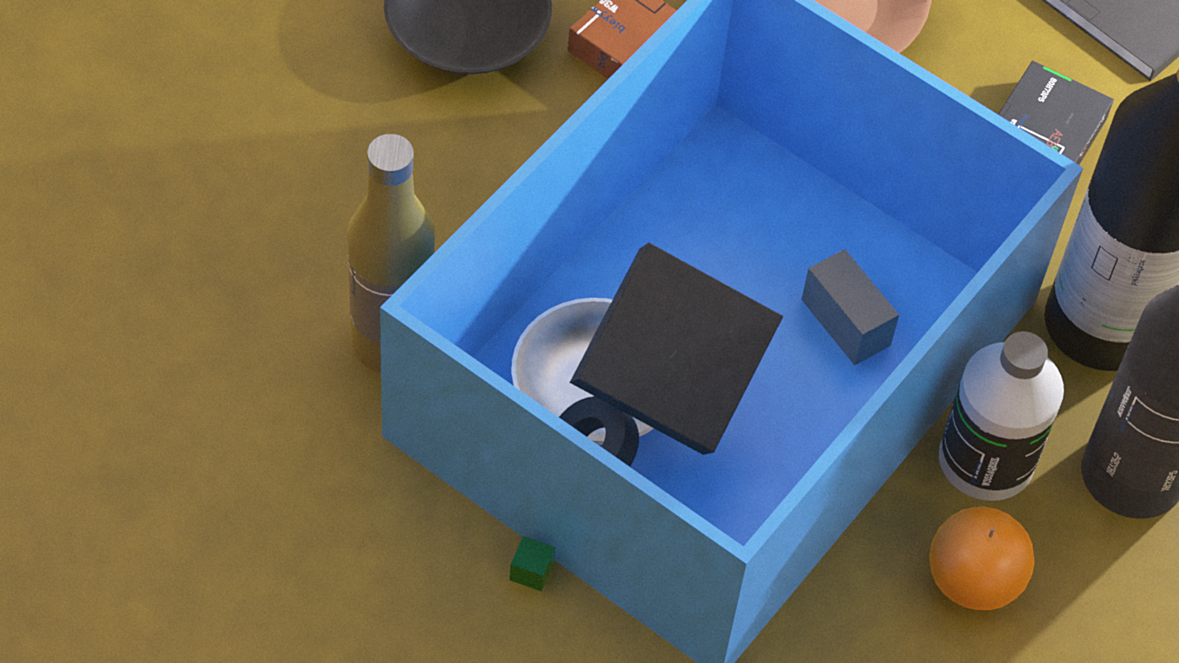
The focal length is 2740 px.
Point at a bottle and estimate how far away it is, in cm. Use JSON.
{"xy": [384, 241], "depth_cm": 185.0}
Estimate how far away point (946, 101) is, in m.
1.94
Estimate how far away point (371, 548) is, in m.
1.90
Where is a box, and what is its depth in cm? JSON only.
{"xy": [1057, 110], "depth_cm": 210.9}
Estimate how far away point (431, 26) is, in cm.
214.8
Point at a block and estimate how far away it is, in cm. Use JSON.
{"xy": [532, 563], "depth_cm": 187.8}
